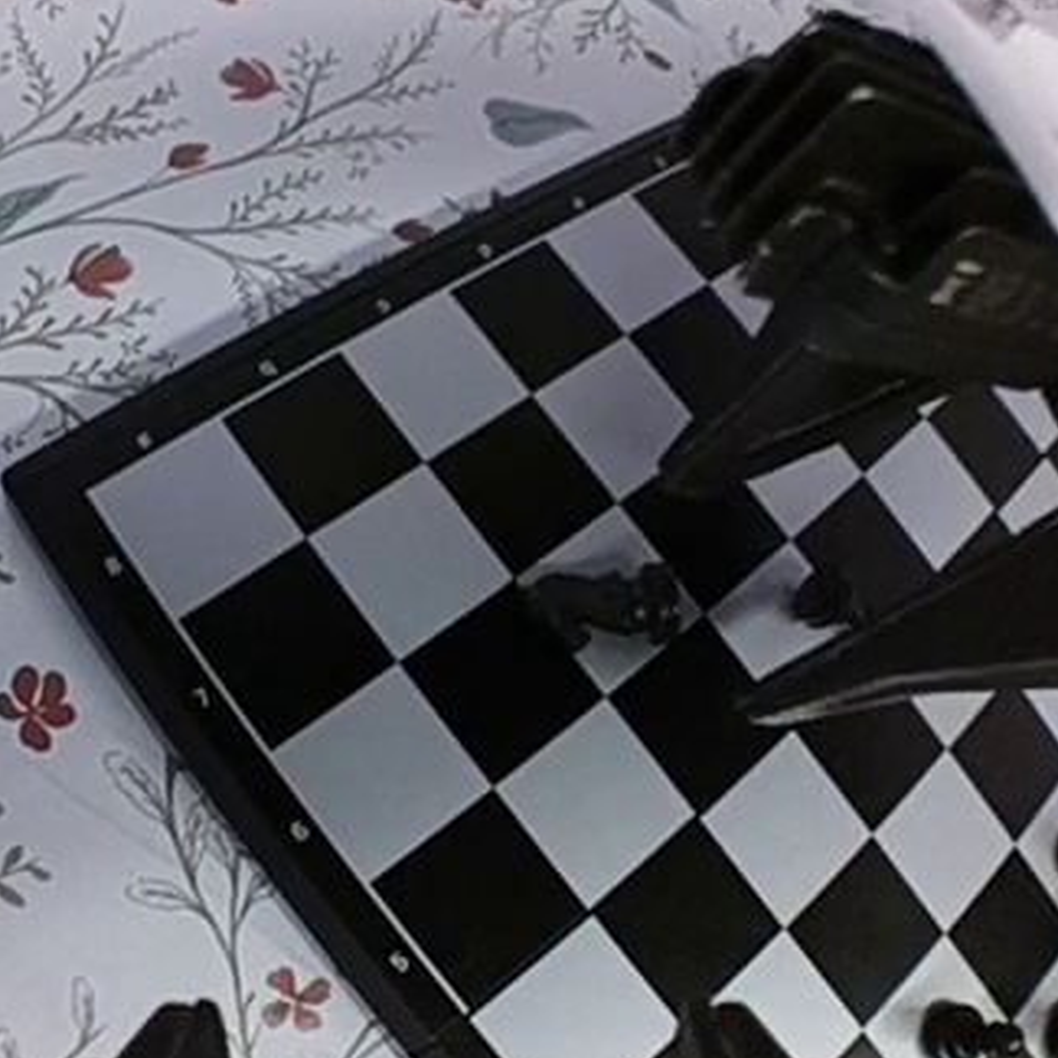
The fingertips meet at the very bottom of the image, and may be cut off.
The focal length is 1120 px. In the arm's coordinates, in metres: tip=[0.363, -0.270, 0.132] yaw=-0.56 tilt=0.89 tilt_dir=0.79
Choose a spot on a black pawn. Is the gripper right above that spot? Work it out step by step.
Black pawn: at (958, 1036)
Spot straight below the gripper: (288, 998)
Offset right in the picture ≈ 0.145 m
Offset up in the picture ≈ -0.017 m
Picture right, in the arm's axes = (cos(yaw), sin(yaw)) = (cos(-0.56), sin(-0.56)) = (0.847, -0.531)
Picture up, in the arm's axes = (-sin(yaw), cos(yaw)) = (0.531, 0.847)
Move = offset right × picture right + offset up × picture up = 0.145 × (0.847, -0.531) + (-0.017) × (0.531, 0.847) = (0.114, -0.091) m
Target = tip + move = (0.363, -0.270) + (0.114, -0.091) = (0.477, -0.361) m
Length of the move = √(0.114² + (-0.091)²) = 0.146 m
Lined up (within 0.02 m)? 0.146 ≥ 0.02, so no
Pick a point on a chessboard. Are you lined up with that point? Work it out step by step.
Chessboard: at (543, 840)
Spot straight below the gripper: (288, 998)
Offset right in the picture ≈ 0.048 m
Offset up in the picture ≈ 0.033 m
Picture right, in the arm's axes = (cos(yaw), sin(yaw)) = (cos(-0.56), sin(-0.56)) = (0.847, -0.531)
Picture up, in the arm's axes = (-sin(yaw), cos(yaw)) = (0.531, 0.847)
Move = offset right × picture right + offset up × picture up = 0.048 × (0.847, -0.531) + 0.033 × (0.531, 0.847) = (0.058, 0.002) m
Target = tip + move = (0.363, -0.270) + (0.058, 0.002) = (0.421, -0.268) m
Length of the move = √(0.058² + 0.002²) = 0.058 m
Lined up (within 0.02 m)? 0.058 ≥ 0.02, so no
